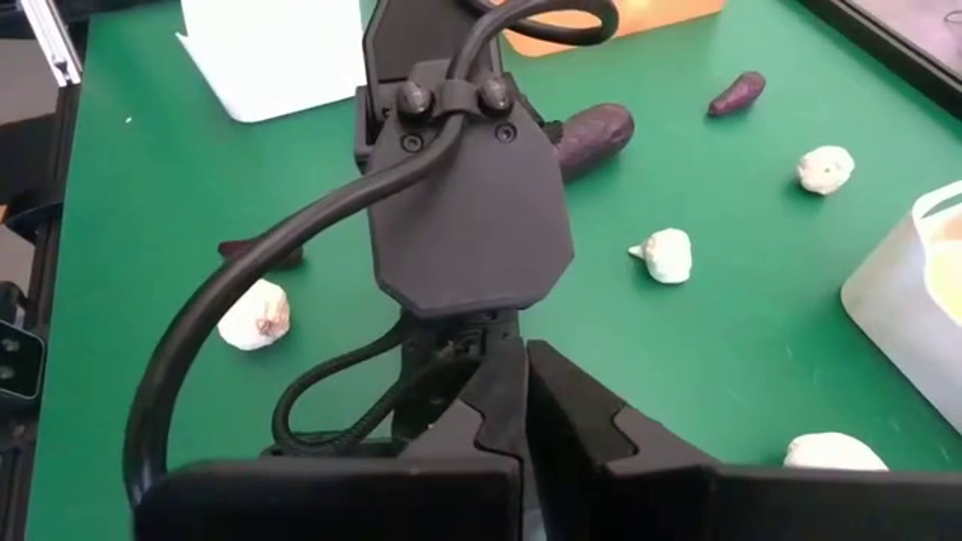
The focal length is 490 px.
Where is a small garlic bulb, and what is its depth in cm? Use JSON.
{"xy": [256, 322], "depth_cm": 27.9}
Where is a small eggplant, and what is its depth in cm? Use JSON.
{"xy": [743, 92], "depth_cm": 40.8}
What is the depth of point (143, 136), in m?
0.41
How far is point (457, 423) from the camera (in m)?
0.07
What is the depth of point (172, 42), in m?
0.49
